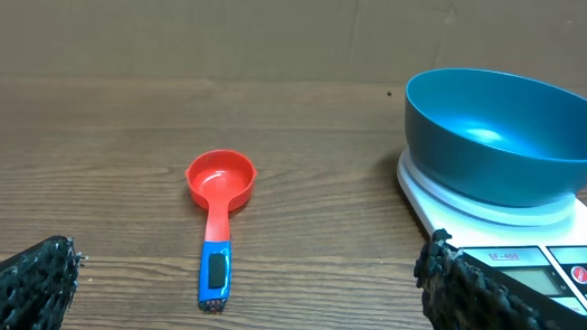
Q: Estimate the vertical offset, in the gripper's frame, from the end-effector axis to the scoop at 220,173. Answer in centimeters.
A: Down 12.5 cm.
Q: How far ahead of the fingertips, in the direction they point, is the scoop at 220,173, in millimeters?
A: 233 mm.
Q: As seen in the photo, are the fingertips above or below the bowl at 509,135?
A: Below.
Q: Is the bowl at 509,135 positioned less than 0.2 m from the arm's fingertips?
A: No.
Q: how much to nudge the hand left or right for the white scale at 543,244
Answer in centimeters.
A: Right 23.2 cm.
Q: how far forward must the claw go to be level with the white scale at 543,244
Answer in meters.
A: 0.147 m.
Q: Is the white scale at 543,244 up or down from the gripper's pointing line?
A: Down.
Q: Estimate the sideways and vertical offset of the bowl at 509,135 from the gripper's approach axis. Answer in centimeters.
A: Right 26.8 cm, then down 9.9 cm.
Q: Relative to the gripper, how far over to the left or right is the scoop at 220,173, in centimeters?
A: Left 3.2 cm.
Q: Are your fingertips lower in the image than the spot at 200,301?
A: No.
